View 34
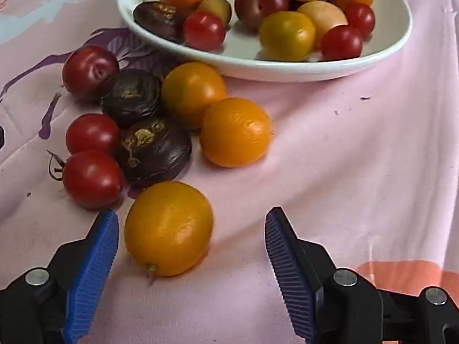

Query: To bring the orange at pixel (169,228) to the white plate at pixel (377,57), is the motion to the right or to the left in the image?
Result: right
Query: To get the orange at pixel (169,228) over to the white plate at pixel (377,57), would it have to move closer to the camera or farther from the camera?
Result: farther
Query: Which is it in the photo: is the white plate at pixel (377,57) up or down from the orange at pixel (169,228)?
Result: up
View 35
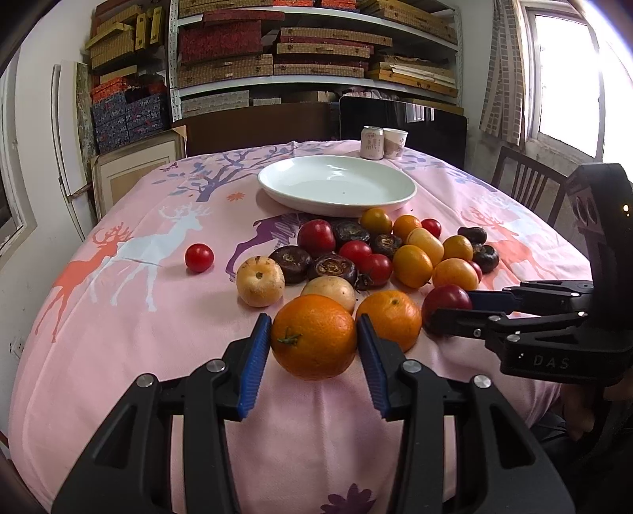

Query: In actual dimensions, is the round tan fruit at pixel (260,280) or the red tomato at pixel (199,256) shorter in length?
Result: the red tomato
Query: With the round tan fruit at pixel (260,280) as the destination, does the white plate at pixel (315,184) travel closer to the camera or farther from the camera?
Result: closer
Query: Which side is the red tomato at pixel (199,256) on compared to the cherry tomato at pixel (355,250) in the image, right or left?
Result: left
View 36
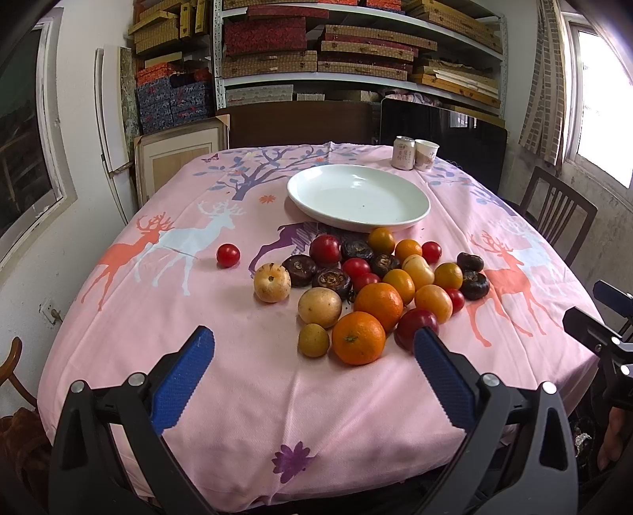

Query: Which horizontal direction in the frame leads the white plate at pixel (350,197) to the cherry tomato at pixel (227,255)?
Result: left
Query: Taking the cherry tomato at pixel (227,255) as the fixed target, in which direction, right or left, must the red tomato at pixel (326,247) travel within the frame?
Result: left
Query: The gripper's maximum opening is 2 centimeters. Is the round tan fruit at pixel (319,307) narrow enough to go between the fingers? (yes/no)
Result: no
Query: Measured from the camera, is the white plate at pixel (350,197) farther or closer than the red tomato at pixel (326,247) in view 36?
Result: farther
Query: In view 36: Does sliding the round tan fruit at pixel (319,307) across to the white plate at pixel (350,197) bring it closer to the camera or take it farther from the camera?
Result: farther
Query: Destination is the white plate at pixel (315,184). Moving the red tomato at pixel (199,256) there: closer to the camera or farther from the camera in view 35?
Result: farther
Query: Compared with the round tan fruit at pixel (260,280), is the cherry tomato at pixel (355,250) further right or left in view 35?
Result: right
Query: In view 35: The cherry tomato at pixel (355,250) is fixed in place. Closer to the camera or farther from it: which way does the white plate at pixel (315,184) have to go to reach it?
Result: closer
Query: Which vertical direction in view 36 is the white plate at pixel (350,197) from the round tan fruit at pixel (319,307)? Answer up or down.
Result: up
